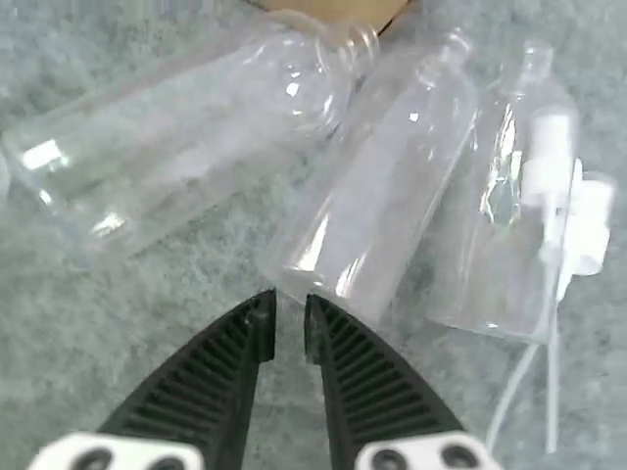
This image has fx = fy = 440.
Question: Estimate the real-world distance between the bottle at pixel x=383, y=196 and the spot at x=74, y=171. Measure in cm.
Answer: 10.7 cm

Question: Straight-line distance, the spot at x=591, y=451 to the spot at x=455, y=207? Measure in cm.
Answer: 12.6 cm

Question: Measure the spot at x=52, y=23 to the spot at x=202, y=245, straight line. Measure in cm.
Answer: 8.6 cm

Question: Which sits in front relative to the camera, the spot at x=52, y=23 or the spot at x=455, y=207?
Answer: the spot at x=52, y=23

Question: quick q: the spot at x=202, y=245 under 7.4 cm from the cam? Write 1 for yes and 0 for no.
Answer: 0

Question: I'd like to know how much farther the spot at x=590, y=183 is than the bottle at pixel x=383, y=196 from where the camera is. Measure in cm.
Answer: 2.8 cm

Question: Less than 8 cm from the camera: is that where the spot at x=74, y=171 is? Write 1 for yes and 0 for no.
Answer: 0

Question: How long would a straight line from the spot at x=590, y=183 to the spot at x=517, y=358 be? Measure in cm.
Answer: 8.6 cm

